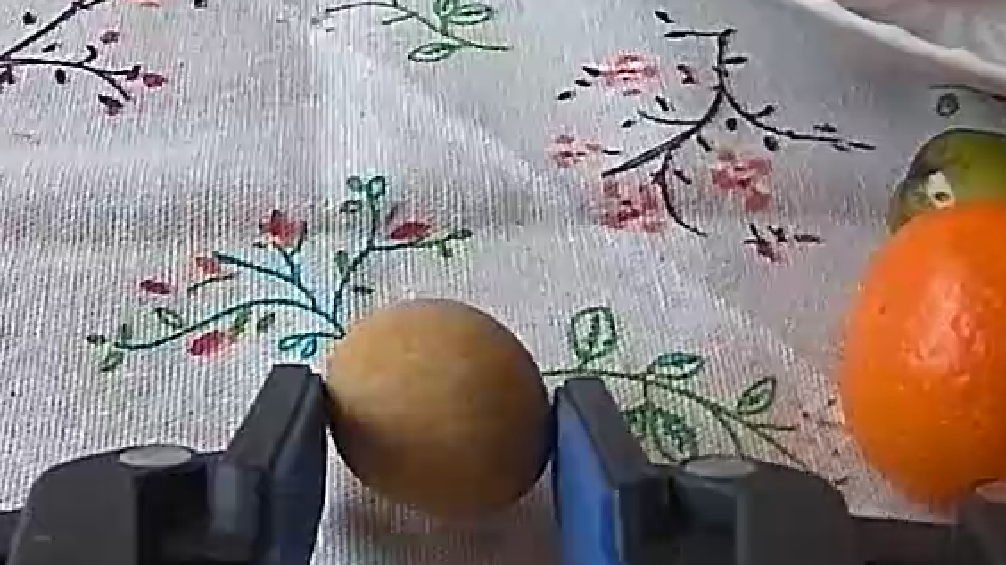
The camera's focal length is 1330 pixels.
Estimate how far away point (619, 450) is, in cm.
12.3
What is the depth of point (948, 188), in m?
0.189
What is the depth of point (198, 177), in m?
0.209
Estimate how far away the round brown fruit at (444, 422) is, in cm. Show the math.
True size ≈ 2.6 cm
Opposite edges: (417, 299), (465, 517)
Apparent size = √((465 - 417)² + (517 - 299)²) = 223 px
Distance = focal length × true size / apparent size = 1330 × 2.6 / 223 = 15.5 cm
